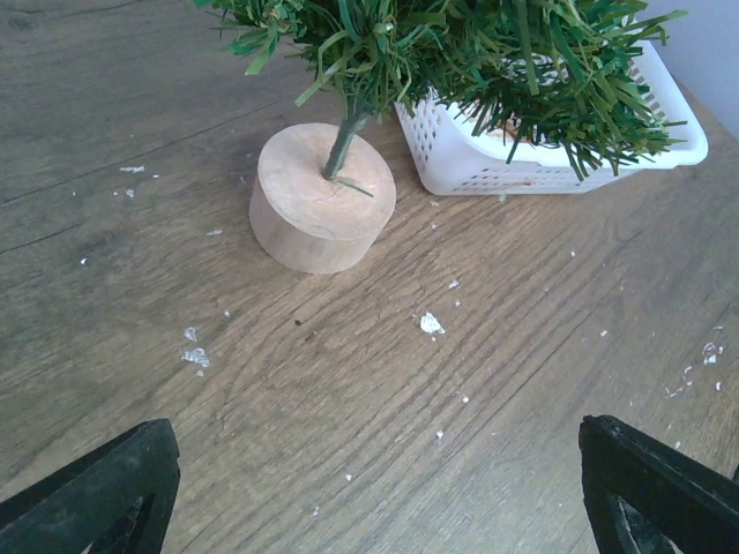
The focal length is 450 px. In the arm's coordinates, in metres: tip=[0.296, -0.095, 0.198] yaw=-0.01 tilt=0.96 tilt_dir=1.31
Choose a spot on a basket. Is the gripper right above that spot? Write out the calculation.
Basket: pixel (457, 162)
Spot straight below the gripper: (268, 489)
Offset right in the picture ≈ 0.106 m
Offset up in the picture ≈ 0.214 m
Picture right, in the arm's axes = (cos(yaw), sin(yaw)) = (cos(-0.01), sin(-0.01)) = (1.000, -0.010)
Picture up, in the arm's axes = (-sin(yaw), cos(yaw)) = (0.010, 1.000)
Move = offset right * picture right + offset up * picture up = 0.106 * (1.000, -0.010) + 0.214 * (0.010, 1.000) = (0.108, 0.213) m
New position = tip + move = (0.296, -0.095) + (0.108, 0.213) = (0.404, 0.118) m
Distance to move = sqrt(0.108^2 + 0.213^2) = 0.239 m
Lined up (within 0.02 m)? 0.239 >= 0.02, so no
